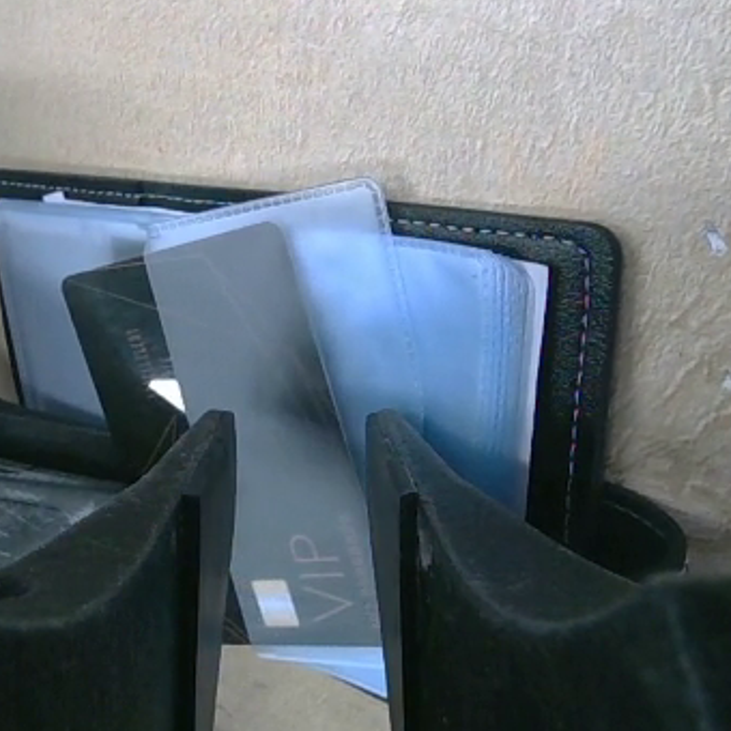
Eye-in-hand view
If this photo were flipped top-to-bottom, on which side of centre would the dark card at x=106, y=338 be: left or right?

left

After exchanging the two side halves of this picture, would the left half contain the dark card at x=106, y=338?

no

